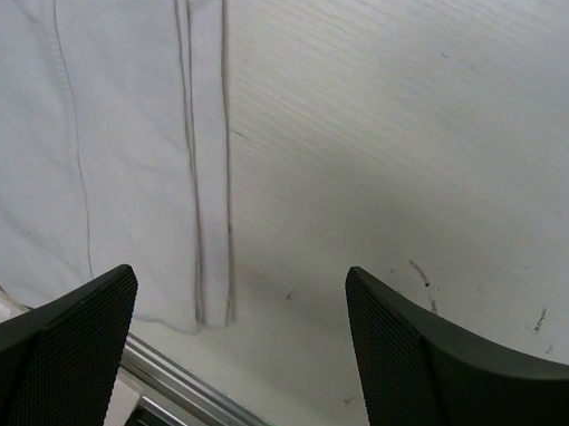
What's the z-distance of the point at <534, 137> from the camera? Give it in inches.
Along the camera's viewing axis, the point at <534, 137> is 7.4 in out.

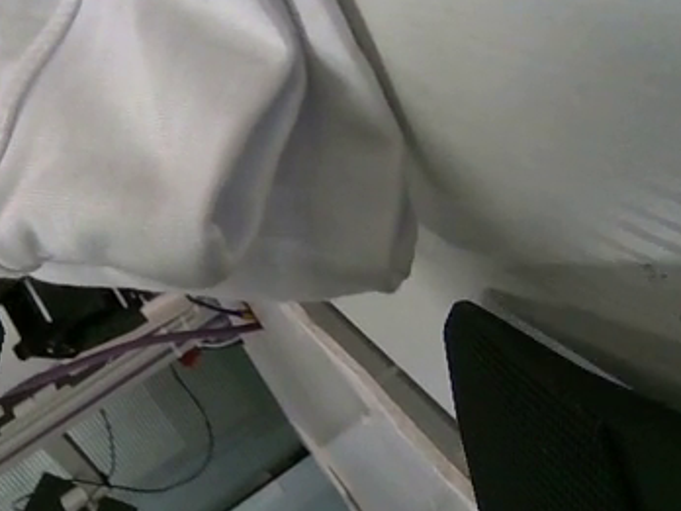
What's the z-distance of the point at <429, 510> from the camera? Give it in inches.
Along the camera's viewing axis, the point at <429, 510> is 13.6 in out.

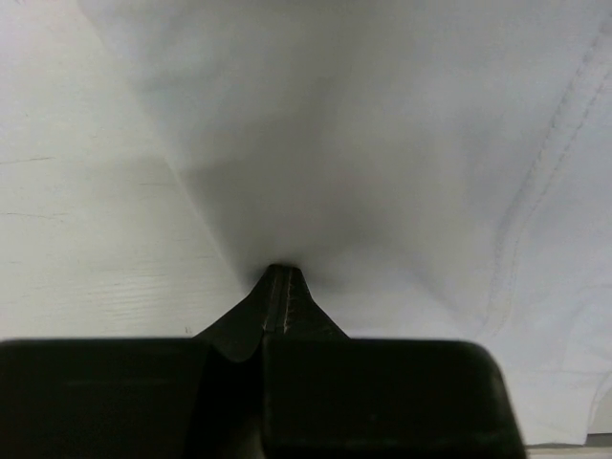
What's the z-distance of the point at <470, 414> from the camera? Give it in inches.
Along the camera's viewing axis, the point at <470, 414> is 1.2 in out.

